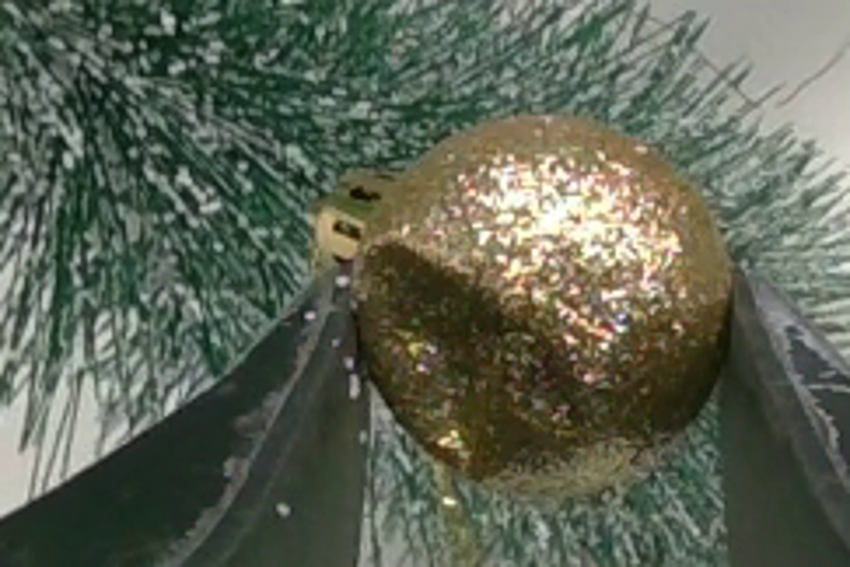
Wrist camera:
**Question:** Teleop here, how wide is the gold glitter bauble so I can set the jaws? Answer in cm. Just the number.
**Answer:** 3.6

**Question:** What's the distance from my viewpoint to the gold glitter bauble? Answer in cm. Just the number.
**Answer:** 12.8

